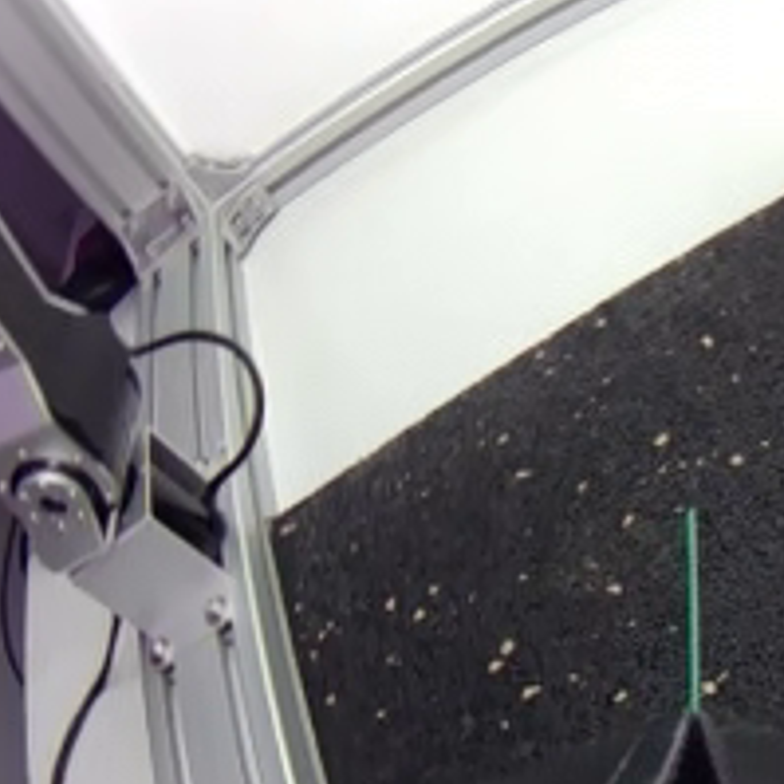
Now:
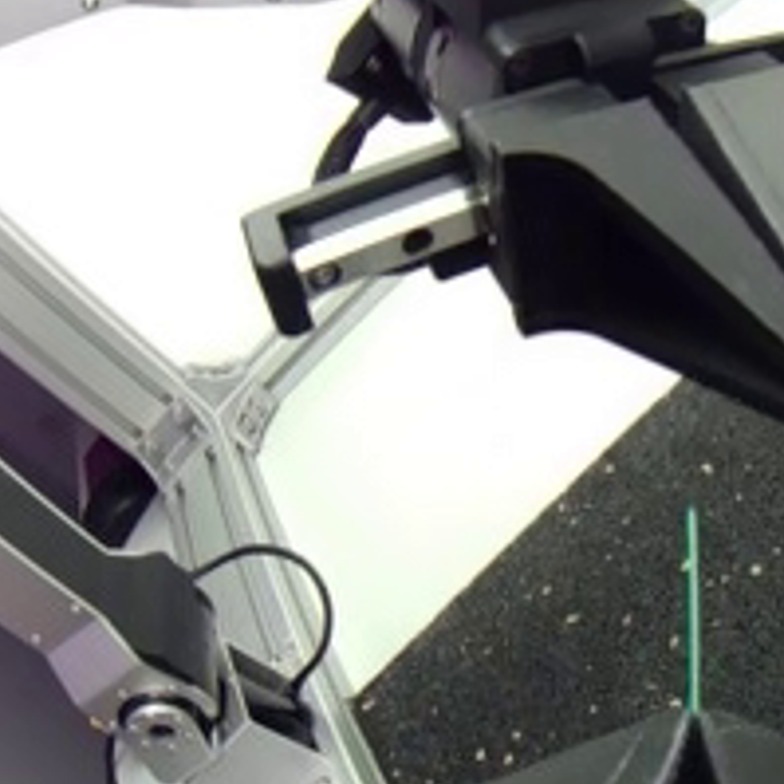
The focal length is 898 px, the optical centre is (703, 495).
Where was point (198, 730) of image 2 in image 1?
[93, 513]
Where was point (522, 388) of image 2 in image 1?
[534, 231]
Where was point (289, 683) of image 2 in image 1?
[206, 486]
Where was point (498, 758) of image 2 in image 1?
[408, 611]
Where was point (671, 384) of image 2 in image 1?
[689, 248]
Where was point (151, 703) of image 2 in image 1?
[49, 471]
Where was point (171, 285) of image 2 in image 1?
[195, 67]
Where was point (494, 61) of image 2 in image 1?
out of view
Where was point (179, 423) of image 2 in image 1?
[170, 210]
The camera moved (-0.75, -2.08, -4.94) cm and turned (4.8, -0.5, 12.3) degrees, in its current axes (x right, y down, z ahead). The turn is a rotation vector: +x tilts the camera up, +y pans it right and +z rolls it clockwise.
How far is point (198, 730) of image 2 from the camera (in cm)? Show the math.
In image 1: (93, 513)
Lens distortion: too large to triangulate
Depth by eye ≈ 36.0 cm
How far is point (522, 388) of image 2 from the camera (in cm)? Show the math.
In image 1: (534, 231)
Lens distortion: too large to triangulate
Depth by eye ≈ 55.7 cm
